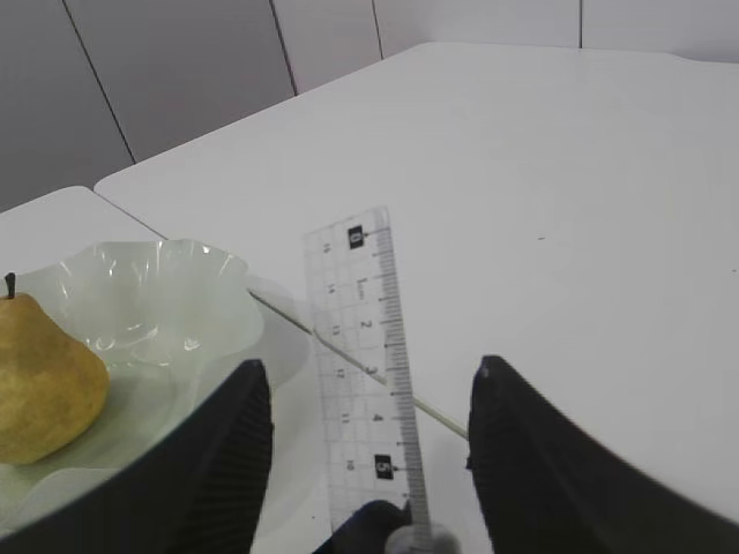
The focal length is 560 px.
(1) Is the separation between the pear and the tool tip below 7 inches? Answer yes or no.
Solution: no
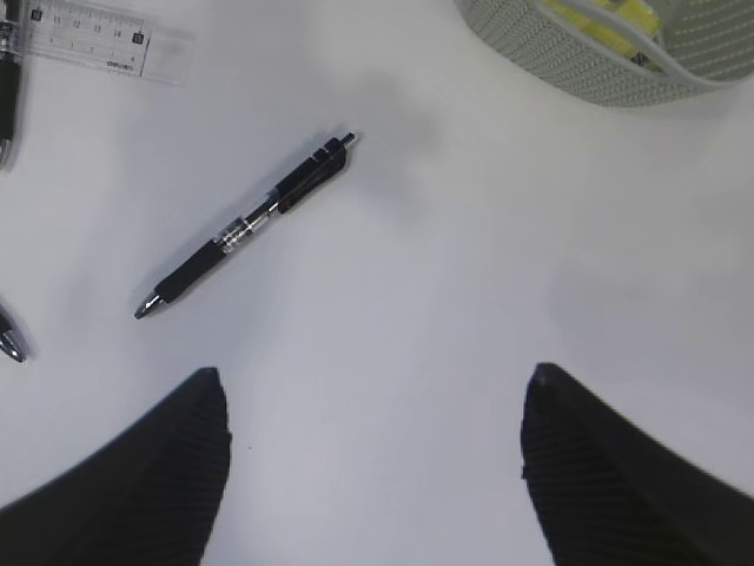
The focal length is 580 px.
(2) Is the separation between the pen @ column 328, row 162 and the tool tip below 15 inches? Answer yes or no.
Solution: yes
